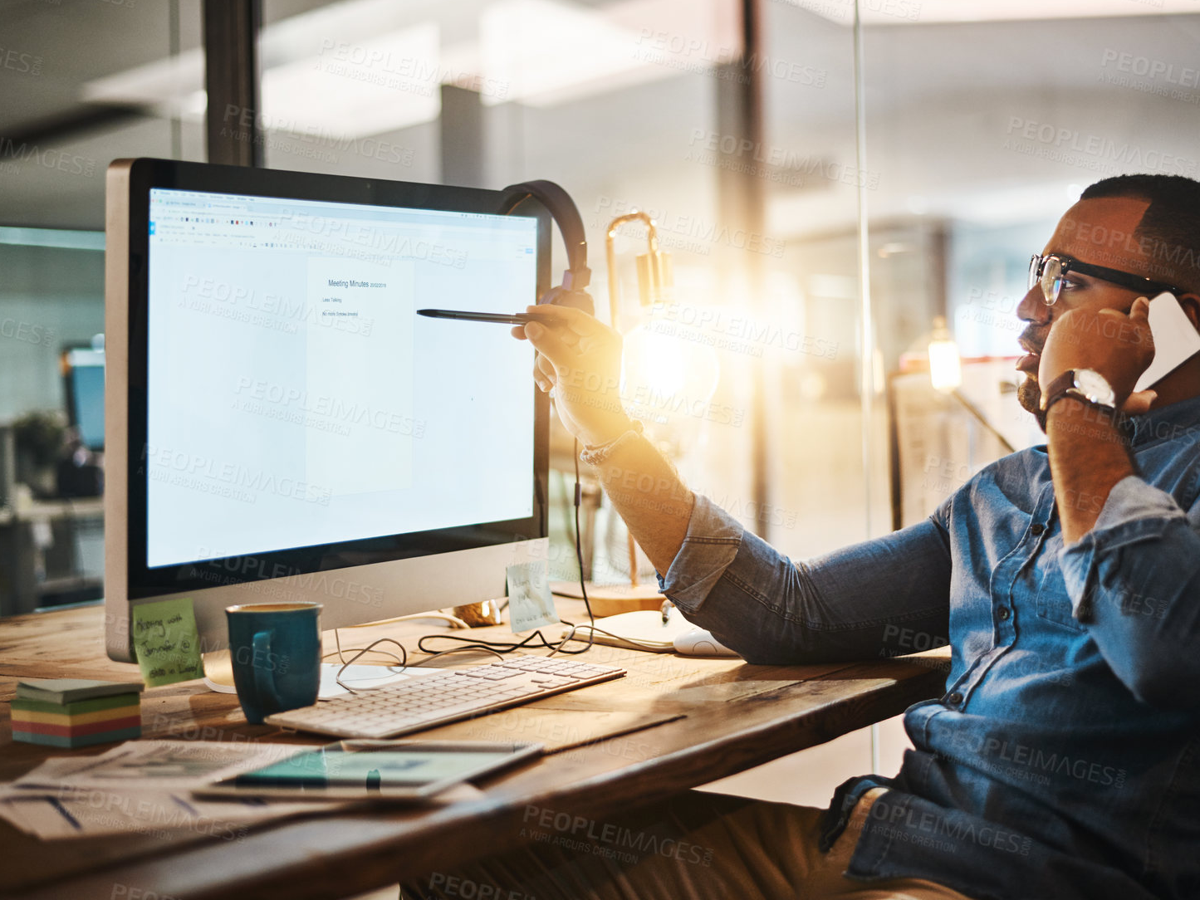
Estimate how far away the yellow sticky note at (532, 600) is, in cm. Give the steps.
Edge pixels: (521, 562), (536, 628)
Real size ≈ 8.8 cm
Apparent size = √((536 - 521)² + (628 - 562)²) = 68 px
Focal length ≈ 1030 px
Depth = focal length × real size / apparent size = 1030 × 8.8 / 68 = 133.3 cm
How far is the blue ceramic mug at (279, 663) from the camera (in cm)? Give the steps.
Edge pixels: (260, 603), (260, 723)
Real size ≈ 11.4 cm
Apparent size = 723 - 603 = 120 px
Depth = focal length × real size / apparent size = 1030 × 11.4 / 120 = 97.8 cm
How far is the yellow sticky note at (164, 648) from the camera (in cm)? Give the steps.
Edge pixels: (159, 601), (173, 683)
Real size ≈ 8.1 cm
Apparent size = √((173 - 159)² + (683 - 601)²) = 83 px
Depth = focal length × real size / apparent size = 1030 × 8.1 / 83 = 100.5 cm
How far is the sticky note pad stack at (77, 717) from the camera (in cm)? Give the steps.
Edge pixels: (10, 713), (141, 713)
Real size ≈ 11.6 cm
Apparent size = 141 - 10 = 131 px
Depth = focal length × real size / apparent size = 1030 × 11.6 / 131 = 91.2 cm
